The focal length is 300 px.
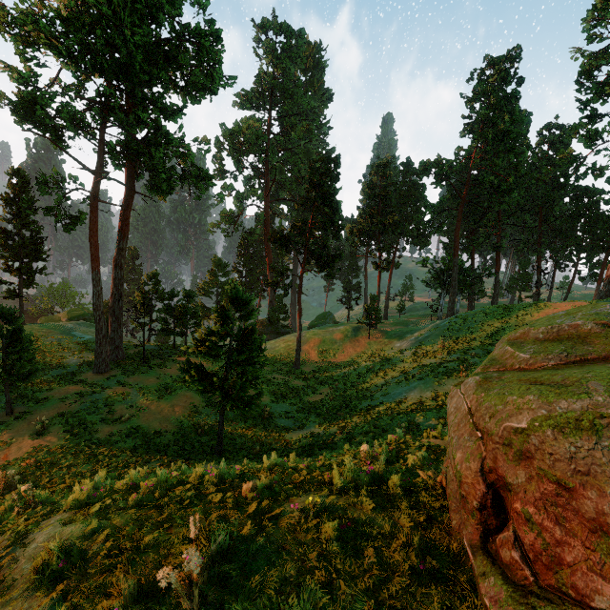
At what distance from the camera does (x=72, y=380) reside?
21094mm

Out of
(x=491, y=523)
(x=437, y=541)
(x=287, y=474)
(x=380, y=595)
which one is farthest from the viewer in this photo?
(x=287, y=474)

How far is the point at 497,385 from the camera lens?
3.34 meters

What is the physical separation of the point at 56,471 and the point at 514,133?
181 feet

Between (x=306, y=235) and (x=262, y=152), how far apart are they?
2711 cm

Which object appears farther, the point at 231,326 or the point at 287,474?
the point at 231,326

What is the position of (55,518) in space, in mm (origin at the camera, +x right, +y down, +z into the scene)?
(-4306, 3680, 5270)

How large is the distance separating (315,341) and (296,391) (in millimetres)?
14704

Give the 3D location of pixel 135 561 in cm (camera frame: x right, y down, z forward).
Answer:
(-204, 310, 368)

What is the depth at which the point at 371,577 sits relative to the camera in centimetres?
320

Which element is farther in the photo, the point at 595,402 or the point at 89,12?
the point at 89,12

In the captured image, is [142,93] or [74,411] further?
[142,93]

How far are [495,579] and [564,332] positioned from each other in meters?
3.51

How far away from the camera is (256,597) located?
309 cm

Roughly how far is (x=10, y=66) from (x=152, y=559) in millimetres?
28371

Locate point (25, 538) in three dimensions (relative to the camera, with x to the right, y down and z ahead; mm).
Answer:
(-4375, 3644, 4770)

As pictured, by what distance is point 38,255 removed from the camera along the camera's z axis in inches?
1289

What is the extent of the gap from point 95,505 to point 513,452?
20.0 ft

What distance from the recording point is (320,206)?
105 ft

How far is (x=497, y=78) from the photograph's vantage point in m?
39.8

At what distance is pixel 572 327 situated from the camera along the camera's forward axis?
435 centimetres

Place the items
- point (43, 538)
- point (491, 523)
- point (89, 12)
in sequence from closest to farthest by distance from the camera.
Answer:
point (491, 523) → point (43, 538) → point (89, 12)

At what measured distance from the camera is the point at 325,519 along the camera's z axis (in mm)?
4023
